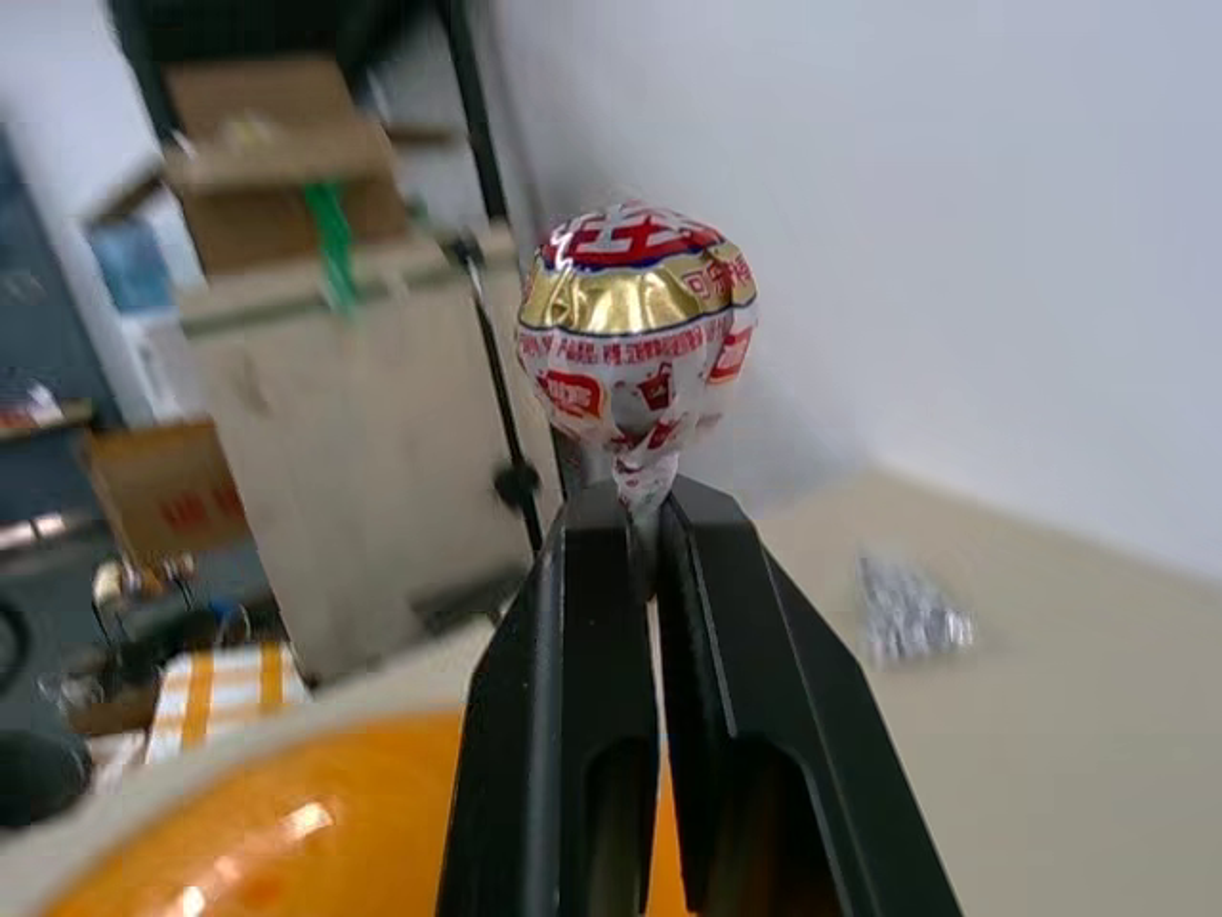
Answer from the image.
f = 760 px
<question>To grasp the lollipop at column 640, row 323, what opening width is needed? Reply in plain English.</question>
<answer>2.6 cm, roughly.</answer>
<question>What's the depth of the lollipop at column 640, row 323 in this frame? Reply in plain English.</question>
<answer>7.4 cm from the camera.</answer>
